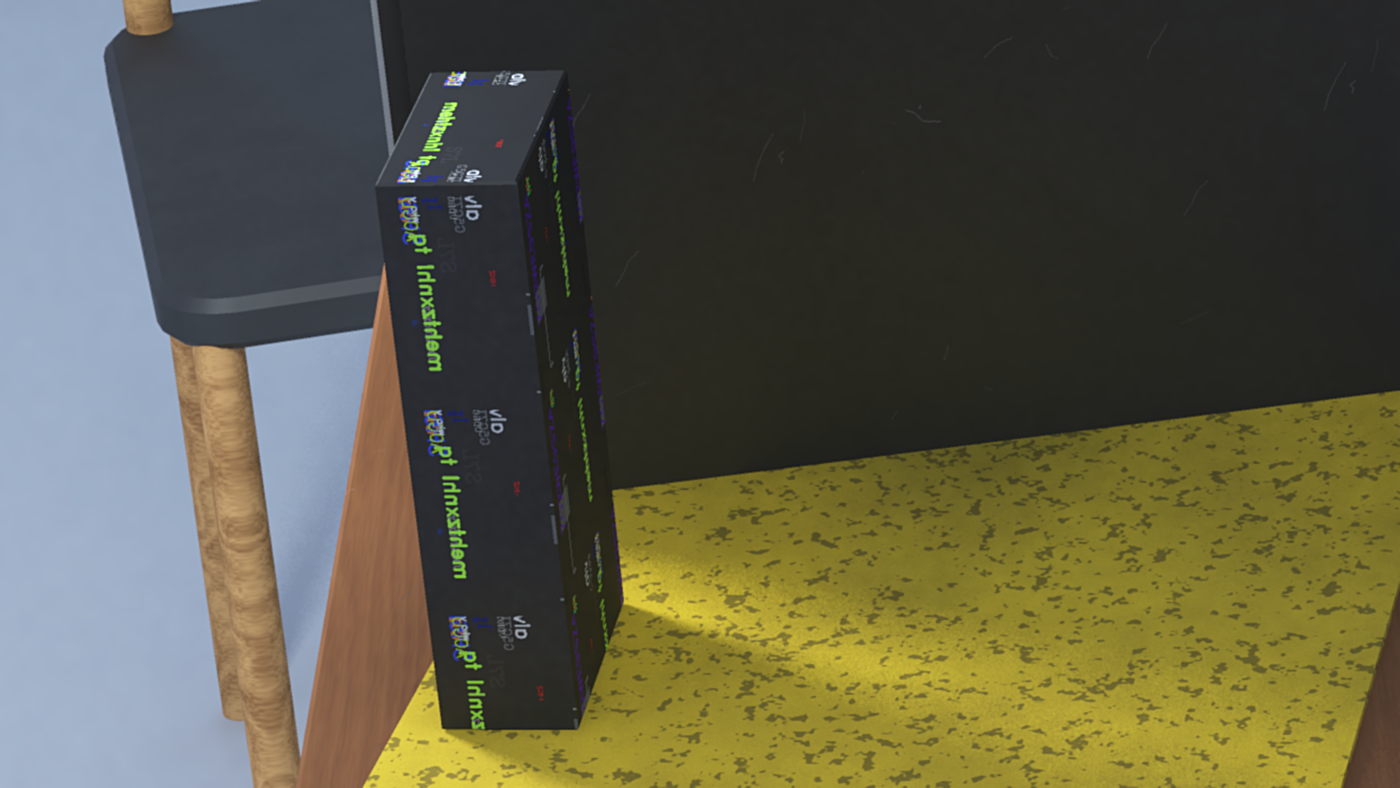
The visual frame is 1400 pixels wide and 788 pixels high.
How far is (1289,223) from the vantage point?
78.10 inches

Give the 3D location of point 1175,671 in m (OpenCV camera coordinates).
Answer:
(0.142, 0.083, 1.861)

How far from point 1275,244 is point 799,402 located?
16.0 centimetres

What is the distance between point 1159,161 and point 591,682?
25.6 cm

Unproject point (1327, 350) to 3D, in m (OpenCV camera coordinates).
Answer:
(0.201, -0.014, 2.005)

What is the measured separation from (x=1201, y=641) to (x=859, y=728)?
11.0cm

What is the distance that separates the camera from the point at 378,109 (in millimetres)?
3514

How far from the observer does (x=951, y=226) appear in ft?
6.470

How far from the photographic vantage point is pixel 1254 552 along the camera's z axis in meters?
1.923

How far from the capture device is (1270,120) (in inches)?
77.46

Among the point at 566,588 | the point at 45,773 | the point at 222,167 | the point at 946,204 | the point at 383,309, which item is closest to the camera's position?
the point at 566,588

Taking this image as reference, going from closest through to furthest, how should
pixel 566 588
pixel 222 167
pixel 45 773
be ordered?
pixel 566 588, pixel 222 167, pixel 45 773

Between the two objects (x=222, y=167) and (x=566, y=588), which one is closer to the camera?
(x=566, y=588)

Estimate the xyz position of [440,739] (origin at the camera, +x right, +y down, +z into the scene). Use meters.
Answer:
(-0.077, 0.103, 1.863)

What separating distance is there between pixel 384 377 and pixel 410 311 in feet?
0.957

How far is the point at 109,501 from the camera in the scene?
4.133 meters

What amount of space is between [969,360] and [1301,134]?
0.128m

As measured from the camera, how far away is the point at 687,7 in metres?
1.931

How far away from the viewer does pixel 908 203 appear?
1.967 meters

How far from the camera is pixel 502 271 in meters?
1.795

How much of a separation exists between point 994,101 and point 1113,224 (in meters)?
0.059

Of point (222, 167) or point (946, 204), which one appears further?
point (222, 167)
